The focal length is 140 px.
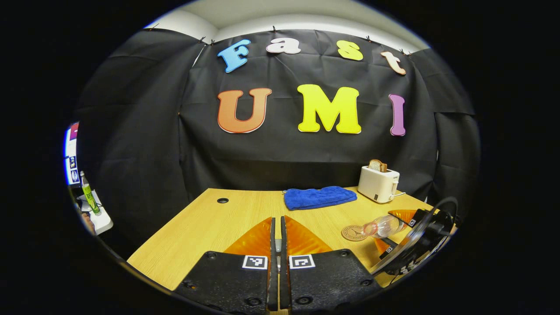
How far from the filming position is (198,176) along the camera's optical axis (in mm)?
713

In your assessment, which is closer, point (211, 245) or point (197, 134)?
point (211, 245)

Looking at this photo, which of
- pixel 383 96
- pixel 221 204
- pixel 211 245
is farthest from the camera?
pixel 383 96

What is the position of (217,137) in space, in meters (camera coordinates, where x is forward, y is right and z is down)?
(0.681, -0.320, -0.139)

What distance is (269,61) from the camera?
0.650m

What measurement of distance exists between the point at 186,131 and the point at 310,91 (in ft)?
2.423

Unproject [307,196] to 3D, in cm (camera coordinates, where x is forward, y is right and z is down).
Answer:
(58.3, 13.1, 17.8)

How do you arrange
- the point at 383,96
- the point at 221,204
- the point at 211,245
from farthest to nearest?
the point at 383,96 > the point at 221,204 > the point at 211,245

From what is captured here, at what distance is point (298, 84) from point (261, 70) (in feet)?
0.841

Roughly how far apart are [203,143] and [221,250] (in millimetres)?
611

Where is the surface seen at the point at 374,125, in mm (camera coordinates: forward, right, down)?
(615, 535, -222)

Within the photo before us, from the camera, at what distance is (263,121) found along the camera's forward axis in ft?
2.233

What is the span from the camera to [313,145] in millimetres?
667

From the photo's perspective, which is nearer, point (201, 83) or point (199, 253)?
point (199, 253)

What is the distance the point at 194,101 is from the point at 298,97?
23.62 inches

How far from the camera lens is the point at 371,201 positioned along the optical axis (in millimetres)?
529

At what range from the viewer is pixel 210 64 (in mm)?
655

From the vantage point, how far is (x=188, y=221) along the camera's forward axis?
0.362 m

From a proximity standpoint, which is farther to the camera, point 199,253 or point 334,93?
point 334,93

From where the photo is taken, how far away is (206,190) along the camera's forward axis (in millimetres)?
664

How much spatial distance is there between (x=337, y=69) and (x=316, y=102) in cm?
31.2

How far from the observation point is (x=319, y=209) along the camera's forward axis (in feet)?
1.670

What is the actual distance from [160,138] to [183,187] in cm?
35.1
